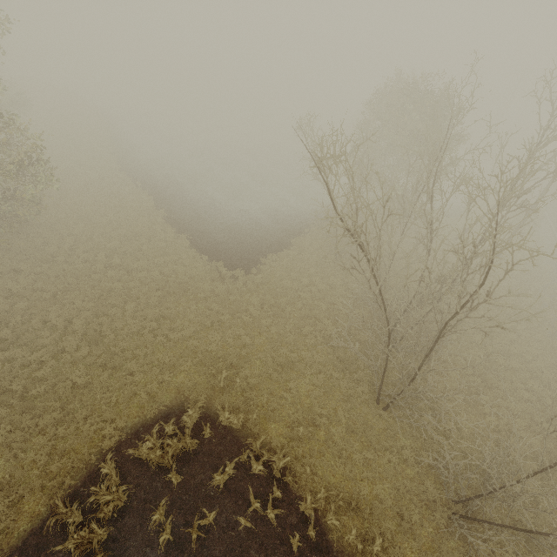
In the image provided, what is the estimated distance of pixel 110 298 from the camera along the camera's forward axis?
52.0 ft

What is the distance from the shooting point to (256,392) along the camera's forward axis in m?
13.6

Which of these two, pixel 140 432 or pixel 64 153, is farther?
pixel 64 153

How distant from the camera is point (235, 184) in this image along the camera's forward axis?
97.3 feet

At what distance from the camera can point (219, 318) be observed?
15.9 m

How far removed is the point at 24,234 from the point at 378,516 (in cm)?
2609

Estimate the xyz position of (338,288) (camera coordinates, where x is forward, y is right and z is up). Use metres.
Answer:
(19.34, 4.14, -0.70)

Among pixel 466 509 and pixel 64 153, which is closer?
pixel 466 509

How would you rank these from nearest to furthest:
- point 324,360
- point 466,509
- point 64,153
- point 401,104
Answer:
point 466,509 < point 324,360 < point 401,104 < point 64,153

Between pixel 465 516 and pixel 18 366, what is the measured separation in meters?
19.8

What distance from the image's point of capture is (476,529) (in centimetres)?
1069

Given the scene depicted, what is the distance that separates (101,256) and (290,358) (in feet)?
45.6

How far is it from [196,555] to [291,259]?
1620cm

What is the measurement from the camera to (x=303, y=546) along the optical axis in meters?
9.81

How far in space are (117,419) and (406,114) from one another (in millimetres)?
23951

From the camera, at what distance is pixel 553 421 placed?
14.1 m

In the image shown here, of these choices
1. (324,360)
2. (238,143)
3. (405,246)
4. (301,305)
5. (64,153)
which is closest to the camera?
(324,360)
